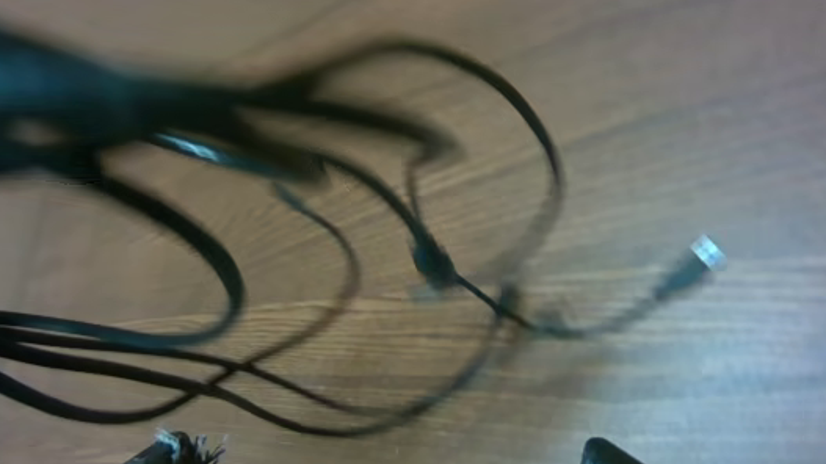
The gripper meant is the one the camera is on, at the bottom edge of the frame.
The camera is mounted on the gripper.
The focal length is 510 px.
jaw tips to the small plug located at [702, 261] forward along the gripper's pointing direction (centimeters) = 23.0
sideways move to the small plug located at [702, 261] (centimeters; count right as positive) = 19.6
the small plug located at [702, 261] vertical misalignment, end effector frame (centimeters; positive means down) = 5.6
